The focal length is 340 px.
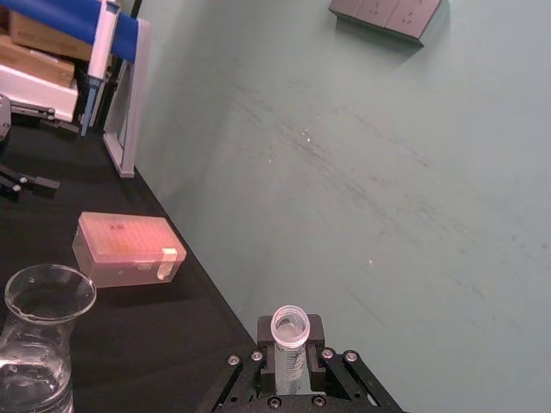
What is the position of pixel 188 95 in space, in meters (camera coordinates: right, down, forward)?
(-0.309, -0.403, 1.212)

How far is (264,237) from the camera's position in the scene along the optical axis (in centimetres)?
93.5

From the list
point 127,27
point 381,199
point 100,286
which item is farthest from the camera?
point 381,199

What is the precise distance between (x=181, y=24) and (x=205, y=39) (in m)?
0.186

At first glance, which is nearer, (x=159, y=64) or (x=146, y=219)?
(x=146, y=219)

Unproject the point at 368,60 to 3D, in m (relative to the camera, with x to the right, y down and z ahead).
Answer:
(0.212, -0.330, 0.756)

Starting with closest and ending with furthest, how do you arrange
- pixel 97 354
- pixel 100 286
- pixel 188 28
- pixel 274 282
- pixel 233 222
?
pixel 97 354 → pixel 100 286 → pixel 274 282 → pixel 233 222 → pixel 188 28

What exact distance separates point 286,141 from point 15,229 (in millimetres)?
631

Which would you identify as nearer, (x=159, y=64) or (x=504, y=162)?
(x=504, y=162)

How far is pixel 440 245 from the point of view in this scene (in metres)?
0.634

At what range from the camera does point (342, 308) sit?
2.514 feet

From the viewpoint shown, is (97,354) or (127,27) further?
(127,27)

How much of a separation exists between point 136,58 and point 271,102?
426mm

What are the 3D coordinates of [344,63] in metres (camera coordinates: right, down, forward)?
(0.166, -0.340, 0.796)

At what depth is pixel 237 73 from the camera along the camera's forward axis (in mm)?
1044

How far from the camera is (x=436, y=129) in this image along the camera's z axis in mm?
651

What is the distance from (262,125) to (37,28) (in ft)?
3.716

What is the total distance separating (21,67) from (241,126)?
40.45 inches

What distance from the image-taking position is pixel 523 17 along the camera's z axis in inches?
22.44

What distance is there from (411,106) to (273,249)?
0.480 meters

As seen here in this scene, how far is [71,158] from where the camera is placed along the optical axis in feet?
2.031

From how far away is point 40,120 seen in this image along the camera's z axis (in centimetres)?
34.3

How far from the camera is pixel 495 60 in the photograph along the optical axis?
1.946 feet
